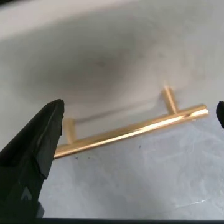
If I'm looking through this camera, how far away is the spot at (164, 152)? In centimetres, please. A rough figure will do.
60 cm

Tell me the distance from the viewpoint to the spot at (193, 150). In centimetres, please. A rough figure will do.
59 cm

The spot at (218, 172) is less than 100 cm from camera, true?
yes

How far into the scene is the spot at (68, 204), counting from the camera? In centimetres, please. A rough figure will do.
63 cm

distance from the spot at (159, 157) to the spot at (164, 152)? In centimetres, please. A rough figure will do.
2 cm

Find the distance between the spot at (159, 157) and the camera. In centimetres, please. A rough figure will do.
60 cm

